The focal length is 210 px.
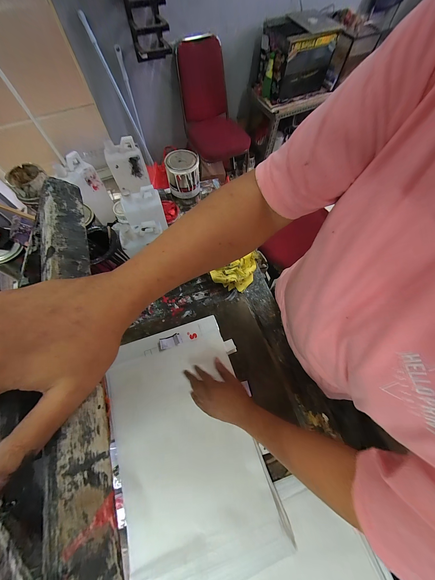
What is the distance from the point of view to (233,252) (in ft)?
0.865

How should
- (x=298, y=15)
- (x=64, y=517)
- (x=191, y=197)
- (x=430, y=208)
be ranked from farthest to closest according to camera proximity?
(x=298, y=15), (x=191, y=197), (x=430, y=208), (x=64, y=517)

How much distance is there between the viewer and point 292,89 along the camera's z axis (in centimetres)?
155.6

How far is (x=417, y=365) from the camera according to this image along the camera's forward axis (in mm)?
182

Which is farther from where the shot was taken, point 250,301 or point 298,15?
point 298,15

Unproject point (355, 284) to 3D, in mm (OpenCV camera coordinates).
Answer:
(156, -6, 233)

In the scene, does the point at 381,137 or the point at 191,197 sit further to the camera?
the point at 191,197

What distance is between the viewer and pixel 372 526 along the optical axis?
239 millimetres

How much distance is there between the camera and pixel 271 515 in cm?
41.2

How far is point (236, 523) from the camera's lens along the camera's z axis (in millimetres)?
412

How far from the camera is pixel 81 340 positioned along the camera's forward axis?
15.5 cm

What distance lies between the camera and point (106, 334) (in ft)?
0.548

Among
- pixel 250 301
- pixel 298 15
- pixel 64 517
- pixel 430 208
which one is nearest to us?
pixel 64 517

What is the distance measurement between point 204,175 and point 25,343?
6.464 feet

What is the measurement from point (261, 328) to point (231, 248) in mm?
388

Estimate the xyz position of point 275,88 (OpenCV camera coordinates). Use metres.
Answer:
(0.429, -1.478, 1.519)

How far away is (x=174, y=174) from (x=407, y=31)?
0.595 metres

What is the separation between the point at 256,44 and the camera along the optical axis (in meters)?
1.555

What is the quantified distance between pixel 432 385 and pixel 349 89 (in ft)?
0.894

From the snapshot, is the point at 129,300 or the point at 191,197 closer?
the point at 129,300

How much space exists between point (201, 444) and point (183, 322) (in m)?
0.298

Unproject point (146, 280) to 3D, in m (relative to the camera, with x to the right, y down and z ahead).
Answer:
(-0.065, -0.008, 0.191)

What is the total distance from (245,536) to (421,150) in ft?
2.119
